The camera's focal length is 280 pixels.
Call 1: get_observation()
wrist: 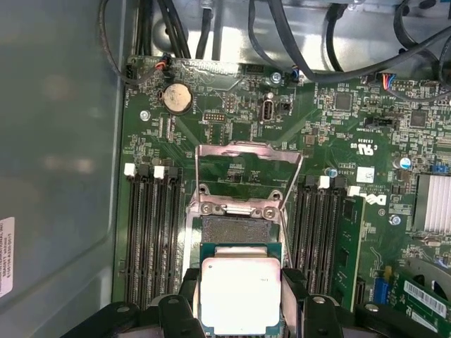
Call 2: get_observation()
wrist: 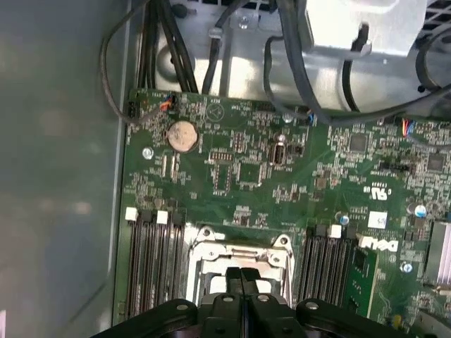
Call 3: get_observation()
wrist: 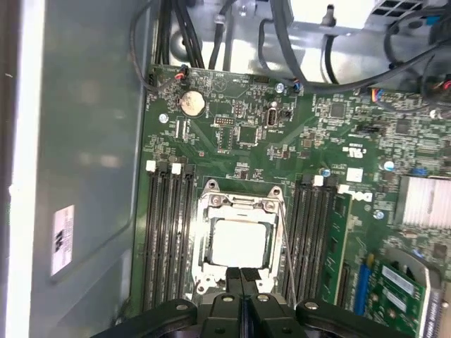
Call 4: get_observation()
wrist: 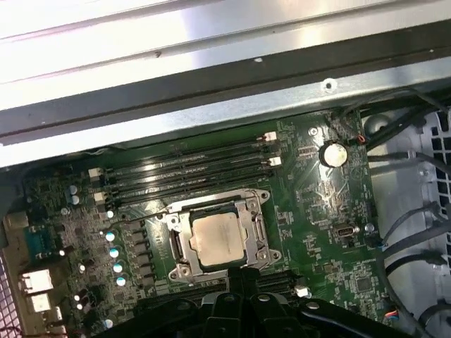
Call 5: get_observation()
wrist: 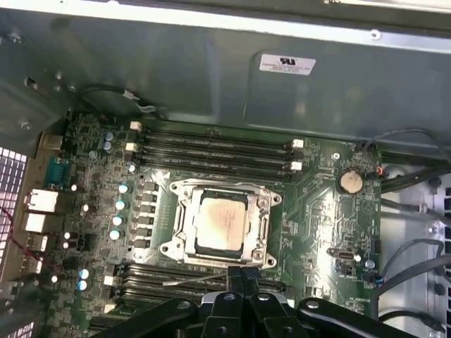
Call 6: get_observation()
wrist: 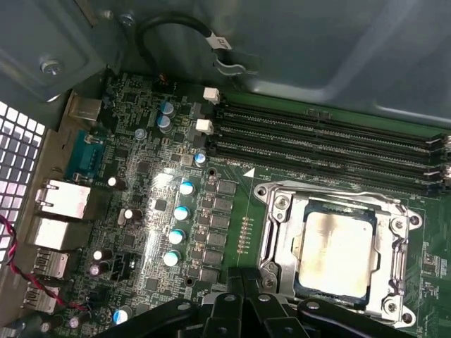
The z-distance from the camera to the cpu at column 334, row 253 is 16 centimetres.
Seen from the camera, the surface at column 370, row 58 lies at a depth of 13 centimetres.
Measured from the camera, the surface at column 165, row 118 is 17 centimetres away.
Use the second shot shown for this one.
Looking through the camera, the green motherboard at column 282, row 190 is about 20 centimetres away.
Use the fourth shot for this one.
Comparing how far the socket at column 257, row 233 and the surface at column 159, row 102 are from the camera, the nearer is the surface at column 159, row 102.
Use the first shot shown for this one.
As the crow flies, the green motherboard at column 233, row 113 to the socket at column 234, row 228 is 9 centimetres.
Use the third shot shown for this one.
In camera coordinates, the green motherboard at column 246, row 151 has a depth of 24 centimetres.
